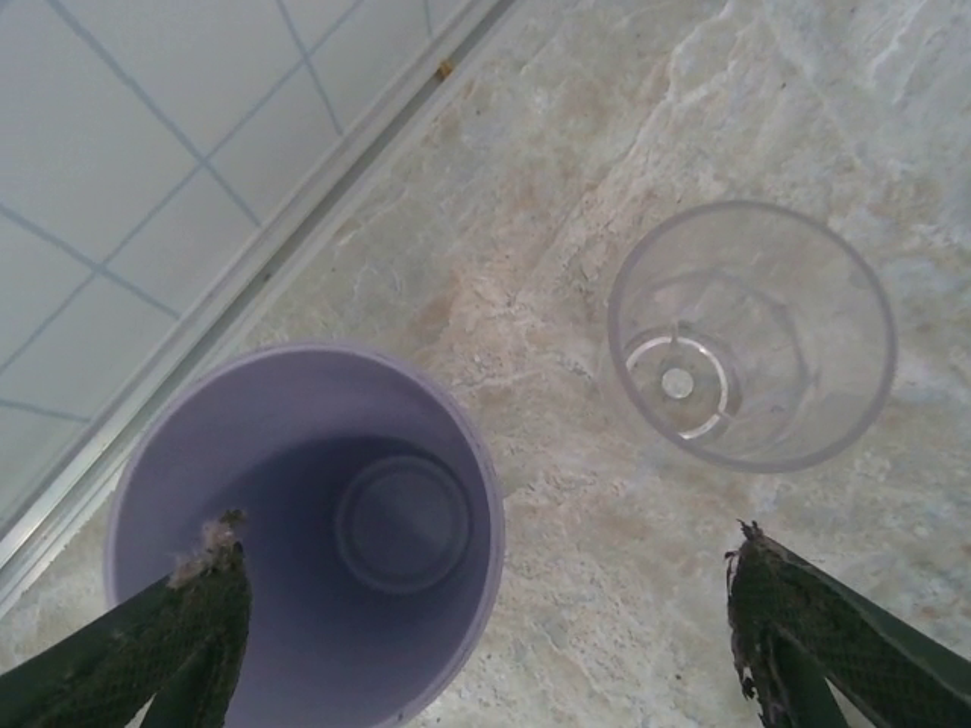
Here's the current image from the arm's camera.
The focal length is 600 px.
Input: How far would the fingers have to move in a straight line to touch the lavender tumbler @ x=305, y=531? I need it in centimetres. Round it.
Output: 15
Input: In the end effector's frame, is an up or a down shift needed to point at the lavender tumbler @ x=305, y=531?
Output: down
